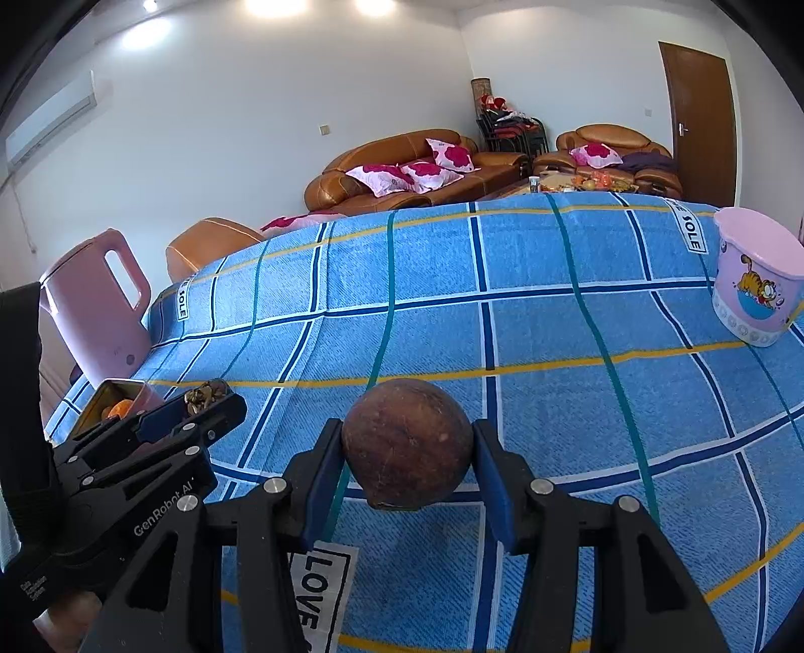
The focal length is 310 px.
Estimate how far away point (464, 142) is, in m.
2.764
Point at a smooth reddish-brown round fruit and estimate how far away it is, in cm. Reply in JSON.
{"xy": [406, 446], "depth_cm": 9.3}
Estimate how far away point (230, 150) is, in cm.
162.7
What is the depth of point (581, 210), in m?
0.225
